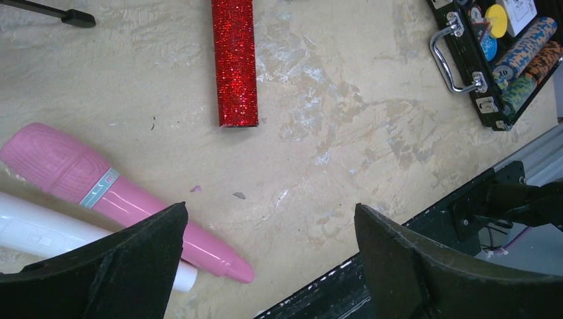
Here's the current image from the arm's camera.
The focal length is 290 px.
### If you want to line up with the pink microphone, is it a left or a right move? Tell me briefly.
From what I can see, left.

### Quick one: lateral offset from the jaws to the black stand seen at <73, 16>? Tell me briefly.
That's 16.0 centimetres to the left.

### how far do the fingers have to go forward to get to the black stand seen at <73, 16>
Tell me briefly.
Estimated 15.4 centimetres.

